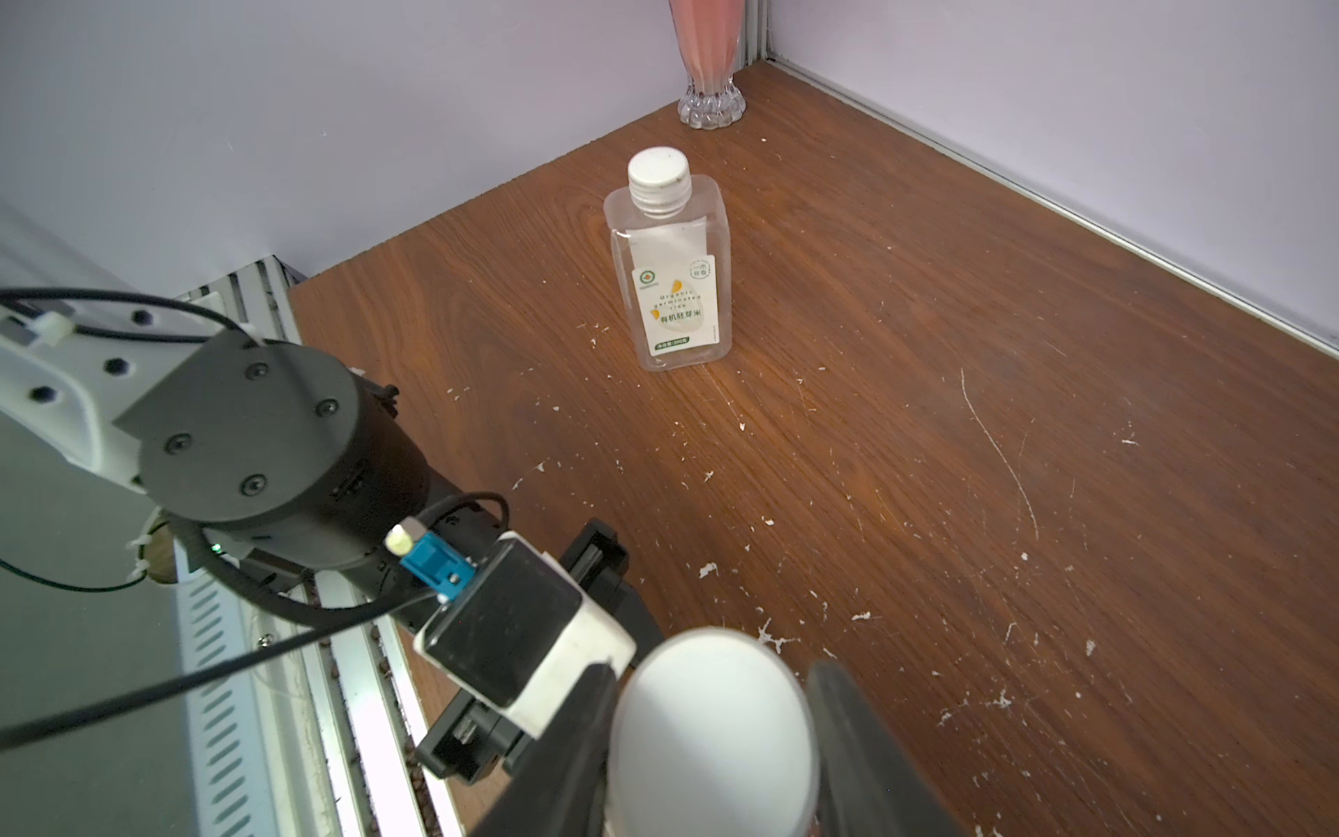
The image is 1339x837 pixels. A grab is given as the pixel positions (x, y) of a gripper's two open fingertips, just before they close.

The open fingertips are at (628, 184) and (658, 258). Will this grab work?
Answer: Yes

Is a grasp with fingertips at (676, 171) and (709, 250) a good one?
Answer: Yes

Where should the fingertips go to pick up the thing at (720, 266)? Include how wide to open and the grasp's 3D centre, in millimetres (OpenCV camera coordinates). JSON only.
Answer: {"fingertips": [[600, 225], [727, 202]], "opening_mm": 90, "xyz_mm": [-19, -135, 324]}

